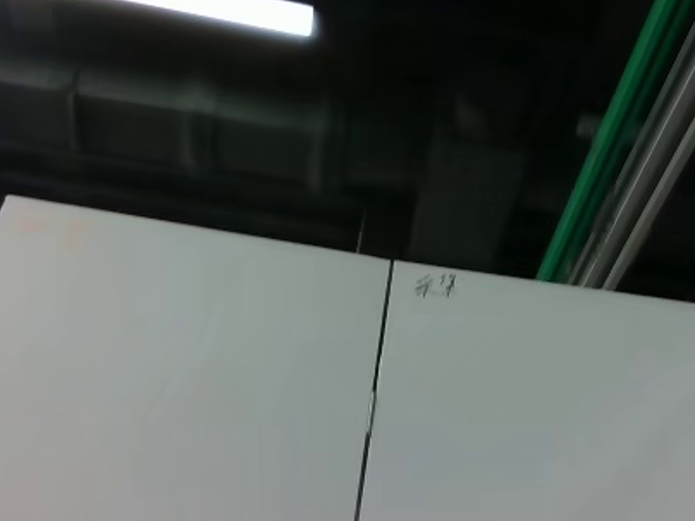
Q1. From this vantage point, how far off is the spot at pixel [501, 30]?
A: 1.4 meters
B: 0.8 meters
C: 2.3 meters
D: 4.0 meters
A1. C

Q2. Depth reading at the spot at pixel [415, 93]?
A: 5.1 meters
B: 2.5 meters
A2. B

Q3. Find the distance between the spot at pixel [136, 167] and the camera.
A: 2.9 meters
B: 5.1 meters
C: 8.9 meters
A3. A

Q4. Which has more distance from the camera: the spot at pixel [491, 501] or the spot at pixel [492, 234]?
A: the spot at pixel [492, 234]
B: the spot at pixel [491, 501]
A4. A

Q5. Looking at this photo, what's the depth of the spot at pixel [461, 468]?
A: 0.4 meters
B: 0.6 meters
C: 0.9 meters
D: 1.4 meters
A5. C

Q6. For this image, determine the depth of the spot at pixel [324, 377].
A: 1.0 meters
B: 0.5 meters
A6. A

